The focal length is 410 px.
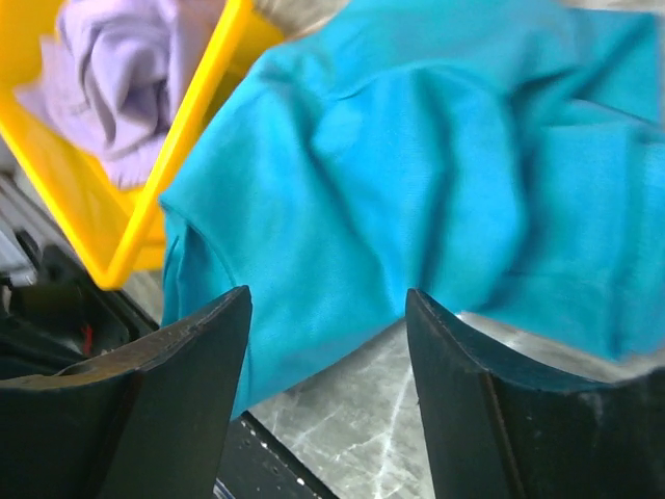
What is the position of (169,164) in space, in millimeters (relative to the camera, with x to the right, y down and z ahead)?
(-117, -56, 278)

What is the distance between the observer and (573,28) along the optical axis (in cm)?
18.3

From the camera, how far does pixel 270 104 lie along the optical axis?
9.13 inches

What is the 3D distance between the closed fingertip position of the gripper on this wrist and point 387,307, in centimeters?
7.1

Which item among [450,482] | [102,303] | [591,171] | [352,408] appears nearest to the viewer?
[450,482]

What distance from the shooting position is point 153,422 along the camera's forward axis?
0.07 meters

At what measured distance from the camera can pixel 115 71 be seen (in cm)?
27.3

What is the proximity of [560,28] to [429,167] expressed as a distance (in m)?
0.09

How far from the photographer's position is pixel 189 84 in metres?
0.27

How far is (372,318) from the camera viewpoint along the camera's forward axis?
8.39 inches

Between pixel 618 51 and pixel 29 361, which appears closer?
pixel 618 51

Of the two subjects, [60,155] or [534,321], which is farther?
[60,155]

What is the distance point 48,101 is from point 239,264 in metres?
0.41

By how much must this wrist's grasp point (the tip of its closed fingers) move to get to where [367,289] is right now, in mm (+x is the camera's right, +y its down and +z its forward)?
(19, 3, 62)

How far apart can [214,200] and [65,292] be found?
11.07 inches

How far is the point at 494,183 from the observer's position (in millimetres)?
175

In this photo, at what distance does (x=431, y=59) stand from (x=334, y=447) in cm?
24.4

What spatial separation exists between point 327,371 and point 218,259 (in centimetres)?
10.7

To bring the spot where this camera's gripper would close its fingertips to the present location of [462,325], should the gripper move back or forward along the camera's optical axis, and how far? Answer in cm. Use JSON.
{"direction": "back", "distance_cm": 4.4}

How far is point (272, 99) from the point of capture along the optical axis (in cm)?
23.2

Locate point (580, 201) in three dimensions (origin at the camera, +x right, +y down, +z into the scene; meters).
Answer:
(0.105, -0.020, 0.177)

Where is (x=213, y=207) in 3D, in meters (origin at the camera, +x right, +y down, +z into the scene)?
(-0.073, -0.023, 0.234)

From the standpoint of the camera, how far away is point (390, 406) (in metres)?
0.26

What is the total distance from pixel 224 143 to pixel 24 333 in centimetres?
15.1

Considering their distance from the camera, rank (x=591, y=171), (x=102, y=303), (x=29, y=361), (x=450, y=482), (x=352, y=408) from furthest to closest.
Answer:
(x=102, y=303), (x=352, y=408), (x=29, y=361), (x=591, y=171), (x=450, y=482)

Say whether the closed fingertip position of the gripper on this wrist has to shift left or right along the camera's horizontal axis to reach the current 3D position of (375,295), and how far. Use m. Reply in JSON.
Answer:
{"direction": "right", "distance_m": 0.024}

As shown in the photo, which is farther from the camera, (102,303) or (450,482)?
(102,303)
